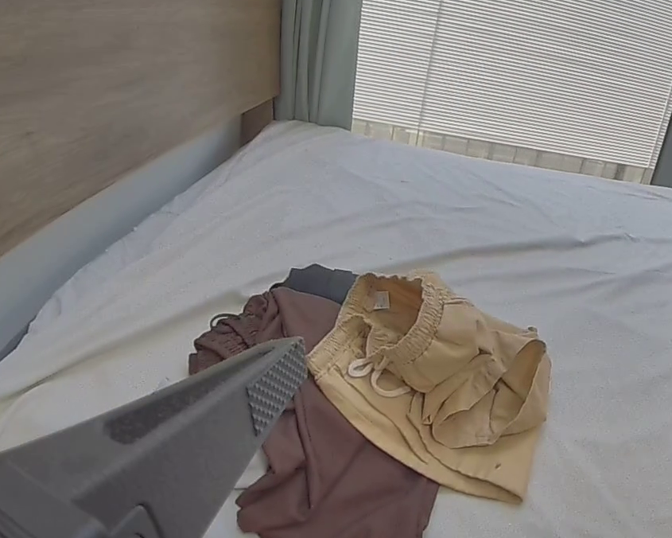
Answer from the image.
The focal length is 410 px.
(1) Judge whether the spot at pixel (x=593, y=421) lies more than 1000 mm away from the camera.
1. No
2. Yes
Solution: 1.
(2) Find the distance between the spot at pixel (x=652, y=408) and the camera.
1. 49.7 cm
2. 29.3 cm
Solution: 1.
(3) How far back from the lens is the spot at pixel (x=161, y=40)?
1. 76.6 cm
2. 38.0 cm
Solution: 1.
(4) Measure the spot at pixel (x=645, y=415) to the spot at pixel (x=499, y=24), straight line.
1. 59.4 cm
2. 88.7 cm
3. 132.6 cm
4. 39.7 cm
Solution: 3.
